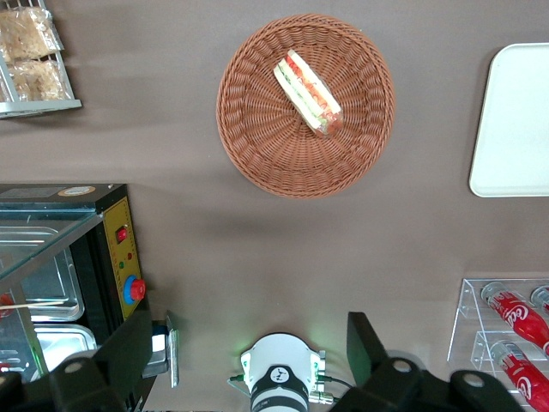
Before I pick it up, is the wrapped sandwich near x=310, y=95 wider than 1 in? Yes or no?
Yes.

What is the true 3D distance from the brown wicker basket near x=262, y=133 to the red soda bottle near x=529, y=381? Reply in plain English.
approx 24.8 in

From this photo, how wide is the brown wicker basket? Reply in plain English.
Looks like 11.5 in.

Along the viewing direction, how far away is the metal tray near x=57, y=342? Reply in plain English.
The camera is 24.9 in from the metal tray near x=57, y=342.

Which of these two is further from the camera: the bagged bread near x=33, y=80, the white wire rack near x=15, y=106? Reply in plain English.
My answer is the bagged bread.

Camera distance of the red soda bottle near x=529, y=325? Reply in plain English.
Maybe 22.9 in.

